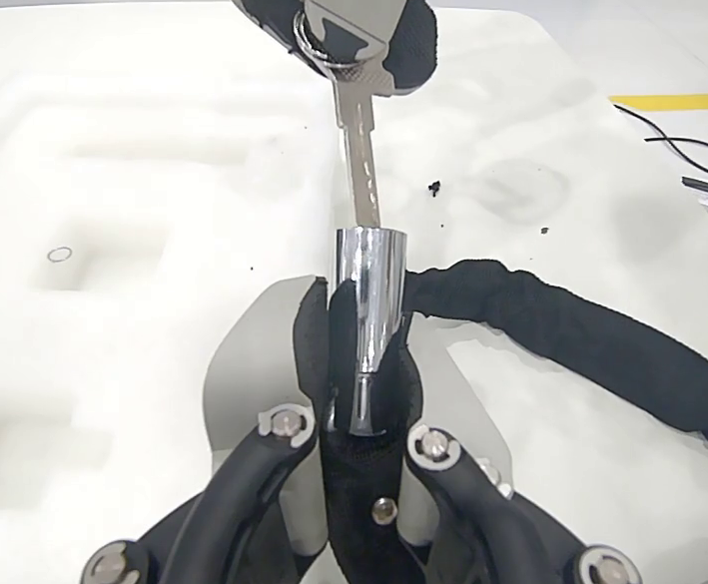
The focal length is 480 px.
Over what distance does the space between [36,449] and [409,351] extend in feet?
0.444

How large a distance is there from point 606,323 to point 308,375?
0.564ft

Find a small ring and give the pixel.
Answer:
(61, 252)

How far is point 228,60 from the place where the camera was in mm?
419

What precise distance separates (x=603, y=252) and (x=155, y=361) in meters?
0.252

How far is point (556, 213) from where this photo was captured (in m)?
0.305

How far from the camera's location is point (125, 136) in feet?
0.920

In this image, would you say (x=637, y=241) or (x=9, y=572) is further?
(x=637, y=241)

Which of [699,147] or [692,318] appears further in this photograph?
[699,147]

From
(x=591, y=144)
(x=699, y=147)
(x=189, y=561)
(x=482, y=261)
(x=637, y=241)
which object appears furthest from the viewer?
(x=699, y=147)

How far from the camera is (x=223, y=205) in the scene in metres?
0.241

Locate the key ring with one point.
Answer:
(302, 35)

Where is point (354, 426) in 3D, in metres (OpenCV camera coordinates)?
(0.000, 0.030, 0.107)

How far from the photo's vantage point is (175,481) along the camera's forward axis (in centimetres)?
14.6

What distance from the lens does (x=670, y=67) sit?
6.134ft

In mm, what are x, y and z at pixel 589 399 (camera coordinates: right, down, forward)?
(108, 49, 213)

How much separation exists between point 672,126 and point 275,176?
71.06 inches

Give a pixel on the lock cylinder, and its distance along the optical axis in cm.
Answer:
(372, 268), 11.8 cm

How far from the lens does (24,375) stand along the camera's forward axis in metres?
0.172

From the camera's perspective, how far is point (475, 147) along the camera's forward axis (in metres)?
0.354
